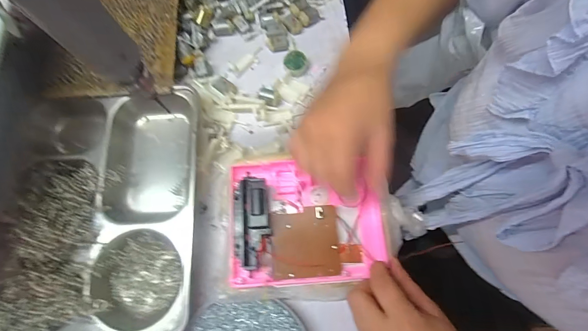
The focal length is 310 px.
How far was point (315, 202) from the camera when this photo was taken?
352mm

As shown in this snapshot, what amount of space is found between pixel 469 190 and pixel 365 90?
0.481 feet

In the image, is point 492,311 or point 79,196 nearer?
point 79,196

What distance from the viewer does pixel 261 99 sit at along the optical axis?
0.41 metres

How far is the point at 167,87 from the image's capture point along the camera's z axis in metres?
0.37

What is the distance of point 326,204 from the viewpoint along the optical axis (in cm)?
34.8

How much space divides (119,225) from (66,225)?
1.99 inches

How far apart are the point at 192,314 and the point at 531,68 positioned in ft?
1.20

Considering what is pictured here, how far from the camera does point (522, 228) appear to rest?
0.25 meters

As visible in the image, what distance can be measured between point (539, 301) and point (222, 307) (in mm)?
293

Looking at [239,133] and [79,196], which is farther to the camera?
[239,133]

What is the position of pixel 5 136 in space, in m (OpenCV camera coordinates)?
(-0.348, -0.036, 0.372)

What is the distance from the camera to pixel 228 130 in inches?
15.99

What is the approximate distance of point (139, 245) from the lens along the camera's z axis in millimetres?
342

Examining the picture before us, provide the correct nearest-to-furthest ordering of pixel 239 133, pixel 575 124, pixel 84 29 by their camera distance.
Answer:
pixel 84 29, pixel 575 124, pixel 239 133

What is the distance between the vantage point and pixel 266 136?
0.41 m

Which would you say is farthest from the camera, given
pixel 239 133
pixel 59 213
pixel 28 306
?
pixel 239 133

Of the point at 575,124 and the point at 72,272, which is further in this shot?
the point at 72,272

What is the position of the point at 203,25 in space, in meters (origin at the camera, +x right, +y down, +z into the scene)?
(-0.130, -0.200, 0.440)

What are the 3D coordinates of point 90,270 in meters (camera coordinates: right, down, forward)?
(-0.212, 0.110, 0.322)

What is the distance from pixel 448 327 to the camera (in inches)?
10.80

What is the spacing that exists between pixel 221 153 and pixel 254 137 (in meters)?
0.05

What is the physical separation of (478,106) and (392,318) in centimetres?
20.4
